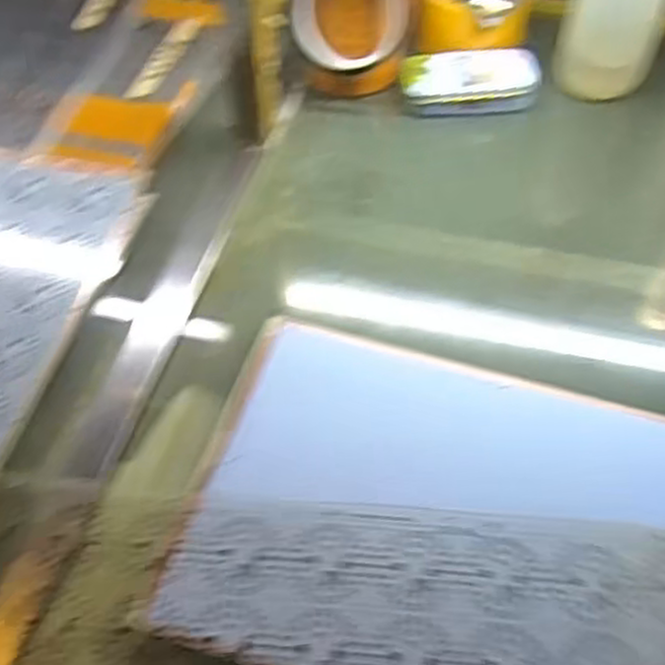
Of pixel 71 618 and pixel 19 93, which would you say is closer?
pixel 71 618

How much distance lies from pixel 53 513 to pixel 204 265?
23.1 cm

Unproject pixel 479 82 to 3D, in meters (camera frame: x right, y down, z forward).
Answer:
(0.129, -0.218, 0.712)

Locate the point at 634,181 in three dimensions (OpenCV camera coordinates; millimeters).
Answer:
(307, -149, 805)

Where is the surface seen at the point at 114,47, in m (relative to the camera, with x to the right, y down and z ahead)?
(-0.214, -0.273, 0.772)

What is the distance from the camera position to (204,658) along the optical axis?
1.315ft

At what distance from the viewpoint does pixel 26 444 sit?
1.597 feet

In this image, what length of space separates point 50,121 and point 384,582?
509 mm

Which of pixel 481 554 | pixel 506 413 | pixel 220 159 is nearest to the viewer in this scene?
pixel 481 554

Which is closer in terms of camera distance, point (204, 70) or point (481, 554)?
point (481, 554)

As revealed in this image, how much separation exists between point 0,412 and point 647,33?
622 millimetres

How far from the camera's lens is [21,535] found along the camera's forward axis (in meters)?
0.447

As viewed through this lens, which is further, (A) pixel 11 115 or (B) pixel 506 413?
(A) pixel 11 115

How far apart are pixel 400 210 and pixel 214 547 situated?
1.440ft

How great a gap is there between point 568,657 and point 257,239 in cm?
38.2

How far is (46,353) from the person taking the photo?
1.758ft

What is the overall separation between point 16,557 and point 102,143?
1.256 feet

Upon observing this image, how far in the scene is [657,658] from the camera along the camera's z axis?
15.76 inches

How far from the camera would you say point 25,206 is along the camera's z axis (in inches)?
24.87

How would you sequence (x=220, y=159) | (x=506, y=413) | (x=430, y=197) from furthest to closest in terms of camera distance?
(x=430, y=197), (x=220, y=159), (x=506, y=413)

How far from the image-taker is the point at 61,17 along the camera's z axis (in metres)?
0.805

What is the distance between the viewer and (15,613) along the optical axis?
0.416m

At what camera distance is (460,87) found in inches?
28.11
